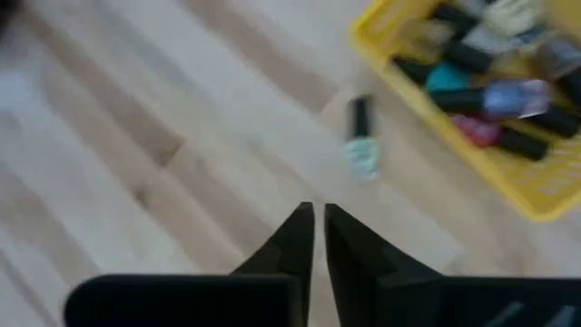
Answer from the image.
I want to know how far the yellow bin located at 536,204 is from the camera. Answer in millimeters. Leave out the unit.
154

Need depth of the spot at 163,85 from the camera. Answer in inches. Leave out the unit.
11.1

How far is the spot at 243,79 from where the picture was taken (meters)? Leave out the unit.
0.258

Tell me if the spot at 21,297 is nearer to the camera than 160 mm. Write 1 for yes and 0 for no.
0

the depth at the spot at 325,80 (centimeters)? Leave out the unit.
23.9

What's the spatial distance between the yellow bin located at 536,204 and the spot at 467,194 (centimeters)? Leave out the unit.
5.8

